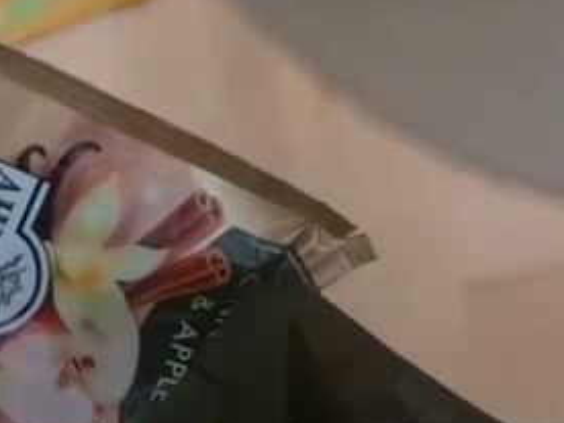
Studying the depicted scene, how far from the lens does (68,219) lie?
106 millimetres

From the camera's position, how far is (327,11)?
0.628ft

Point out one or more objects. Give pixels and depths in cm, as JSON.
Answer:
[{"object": "pale beige sachet", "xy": [70, 289], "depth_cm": 10.7}]

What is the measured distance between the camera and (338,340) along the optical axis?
83 millimetres

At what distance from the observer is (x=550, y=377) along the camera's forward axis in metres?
0.201

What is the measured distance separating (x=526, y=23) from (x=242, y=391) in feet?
0.562

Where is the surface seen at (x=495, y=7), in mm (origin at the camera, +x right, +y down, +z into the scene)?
(62, -60, 201)

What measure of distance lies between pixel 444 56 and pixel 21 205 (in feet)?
0.447

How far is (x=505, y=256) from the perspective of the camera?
0.200 metres

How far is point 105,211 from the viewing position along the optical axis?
10.7 cm

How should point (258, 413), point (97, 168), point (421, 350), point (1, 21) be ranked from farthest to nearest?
1. point (421, 350)
2. point (1, 21)
3. point (97, 168)
4. point (258, 413)

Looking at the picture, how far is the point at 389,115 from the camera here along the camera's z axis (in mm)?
194

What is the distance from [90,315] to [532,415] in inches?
5.66

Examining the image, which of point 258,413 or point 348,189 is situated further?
point 348,189

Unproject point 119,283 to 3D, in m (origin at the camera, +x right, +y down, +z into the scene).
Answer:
(-0.027, 0.012, 0.108)

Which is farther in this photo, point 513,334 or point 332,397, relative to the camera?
point 513,334

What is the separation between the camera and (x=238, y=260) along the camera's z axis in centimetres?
11.0

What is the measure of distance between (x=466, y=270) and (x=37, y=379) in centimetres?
12.9
